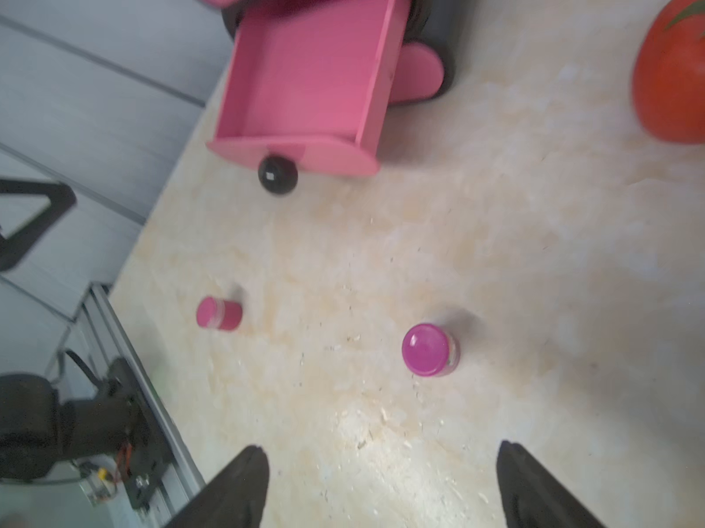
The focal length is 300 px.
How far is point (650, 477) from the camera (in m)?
0.15
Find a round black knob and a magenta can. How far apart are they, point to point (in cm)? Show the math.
Round black knob: at (276, 171), depth ≈ 22.8 cm
Magenta can: at (429, 347), depth ≈ 19.3 cm
Gap across the image ≈ 16.4 cm
Depth gap = 22.8 - 19.3 = 3.5 cm
Distance = √(gap across the image² + depth gap²) = √(16.4² + 3.5²) = 16.8 cm
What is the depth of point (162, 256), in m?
0.47
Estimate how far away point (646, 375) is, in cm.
16.4
